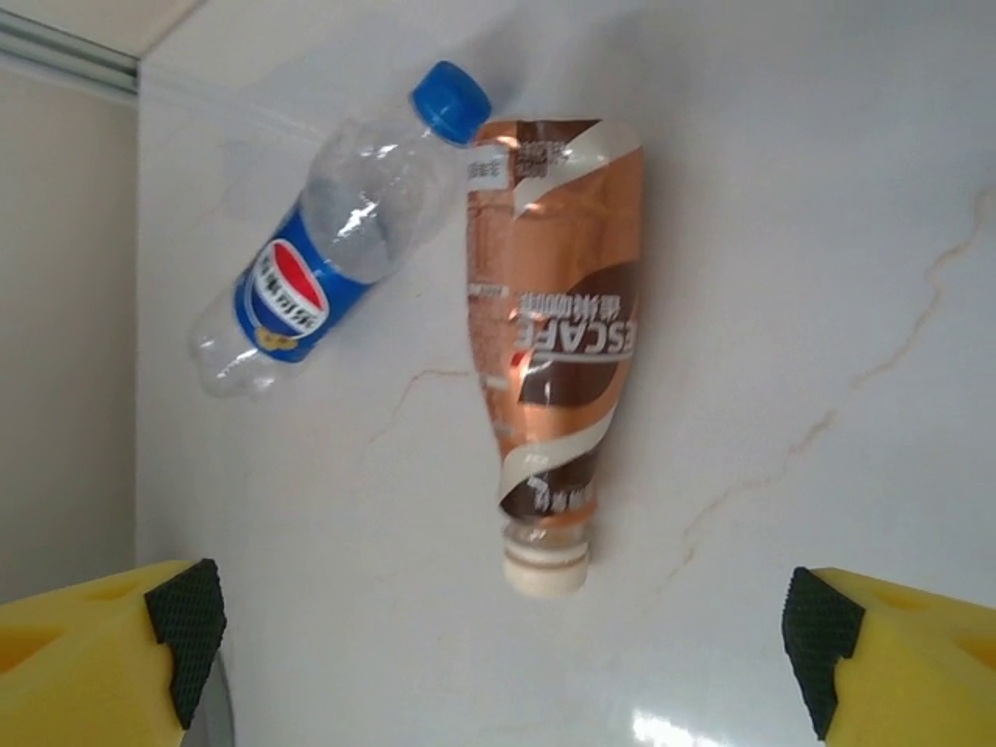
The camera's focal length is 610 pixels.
depth check: the blue-labelled bottle at (385, 178) vs the white cap at (537, 571), which is farther
Answer:
the blue-labelled bottle
Does the blue-labelled bottle at (385, 178) surpass 10 cm in width?
Answer:
no
Distance, the white cap at (537, 571) to the blue-labelled bottle at (385, 178)? Measure in centimeters.
Answer:
17.8 cm
